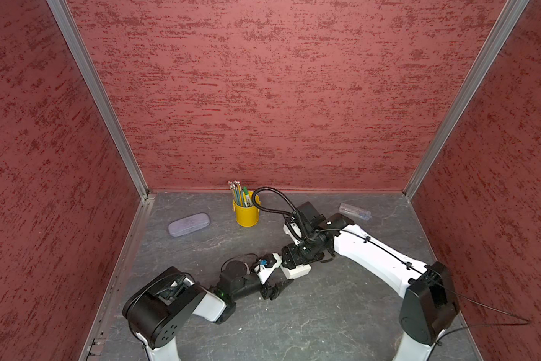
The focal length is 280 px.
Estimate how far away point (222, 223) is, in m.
1.124
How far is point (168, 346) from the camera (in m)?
0.564
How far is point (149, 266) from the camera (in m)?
1.002
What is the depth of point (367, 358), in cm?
81.7
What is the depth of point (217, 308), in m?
0.683
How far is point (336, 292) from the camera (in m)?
0.941
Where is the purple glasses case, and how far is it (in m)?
(181, 226), 1.074 m
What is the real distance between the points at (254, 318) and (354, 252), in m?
0.449
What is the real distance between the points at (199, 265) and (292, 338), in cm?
40.5
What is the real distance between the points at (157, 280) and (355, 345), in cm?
62.3
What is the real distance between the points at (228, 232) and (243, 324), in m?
0.369
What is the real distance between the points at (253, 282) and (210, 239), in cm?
35.3
